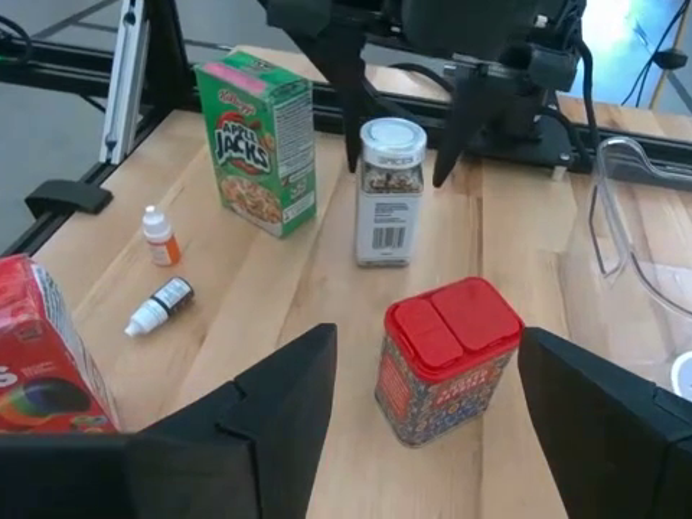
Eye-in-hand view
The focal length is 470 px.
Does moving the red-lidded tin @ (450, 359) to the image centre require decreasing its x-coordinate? yes
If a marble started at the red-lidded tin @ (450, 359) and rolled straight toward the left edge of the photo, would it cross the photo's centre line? yes
